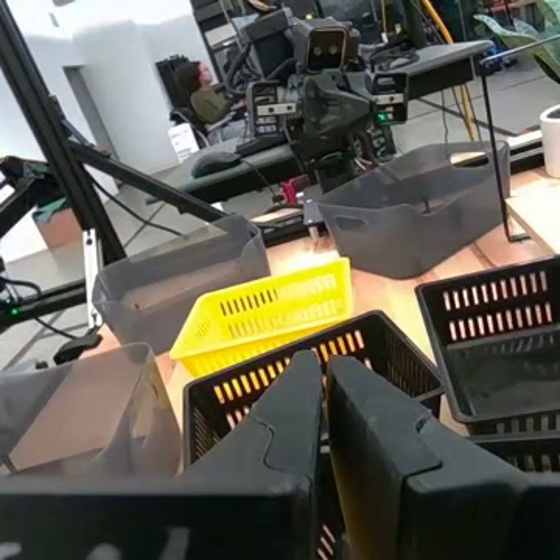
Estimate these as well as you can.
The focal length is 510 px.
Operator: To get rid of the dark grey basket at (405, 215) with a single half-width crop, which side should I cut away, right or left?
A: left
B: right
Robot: B
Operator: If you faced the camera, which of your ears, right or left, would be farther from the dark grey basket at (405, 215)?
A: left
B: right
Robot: B
